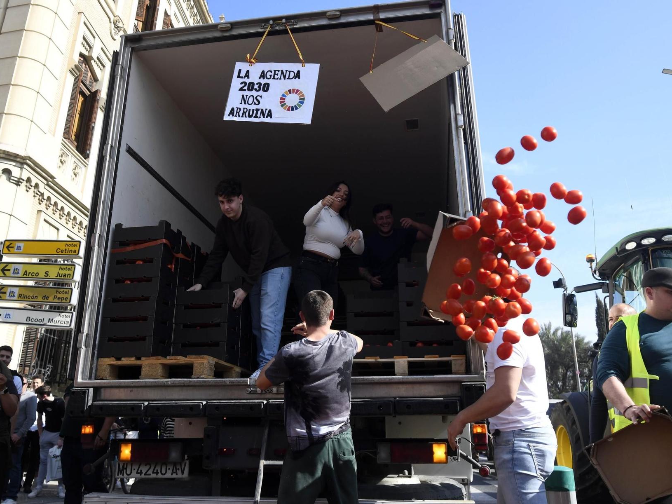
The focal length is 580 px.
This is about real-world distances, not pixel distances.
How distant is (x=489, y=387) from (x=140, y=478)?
2.47 meters

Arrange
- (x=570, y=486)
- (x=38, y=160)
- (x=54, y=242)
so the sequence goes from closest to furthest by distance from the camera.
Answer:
(x=570, y=486)
(x=54, y=242)
(x=38, y=160)

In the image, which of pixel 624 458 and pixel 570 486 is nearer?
pixel 570 486

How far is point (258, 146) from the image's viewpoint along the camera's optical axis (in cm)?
694

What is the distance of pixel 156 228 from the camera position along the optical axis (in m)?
4.71

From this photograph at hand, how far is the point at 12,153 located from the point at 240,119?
1028 centimetres

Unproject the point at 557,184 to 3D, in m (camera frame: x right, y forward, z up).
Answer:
(1.20, 3.10, 0.37)

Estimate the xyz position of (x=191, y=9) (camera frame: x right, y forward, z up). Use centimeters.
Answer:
(-561, 2298, 947)

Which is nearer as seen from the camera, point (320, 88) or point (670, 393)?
point (670, 393)

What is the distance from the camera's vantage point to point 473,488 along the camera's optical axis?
923 cm

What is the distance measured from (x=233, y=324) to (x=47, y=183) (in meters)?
11.4

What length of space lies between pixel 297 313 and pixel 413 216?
2.81 metres

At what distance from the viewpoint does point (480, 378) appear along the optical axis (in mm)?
3559

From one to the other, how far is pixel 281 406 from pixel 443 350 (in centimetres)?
120

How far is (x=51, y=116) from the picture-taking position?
14.3 meters

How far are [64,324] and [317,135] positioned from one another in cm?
542

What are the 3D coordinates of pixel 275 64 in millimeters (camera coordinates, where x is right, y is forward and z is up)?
(-505, 4908, 1573)

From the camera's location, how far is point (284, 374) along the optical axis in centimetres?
309

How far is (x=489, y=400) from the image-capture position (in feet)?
9.27

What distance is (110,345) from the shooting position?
14.3ft

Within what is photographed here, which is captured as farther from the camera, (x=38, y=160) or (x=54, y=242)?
(x=38, y=160)

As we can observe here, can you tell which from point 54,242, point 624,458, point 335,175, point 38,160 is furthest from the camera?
point 38,160

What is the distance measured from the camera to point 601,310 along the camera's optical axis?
7.05 m
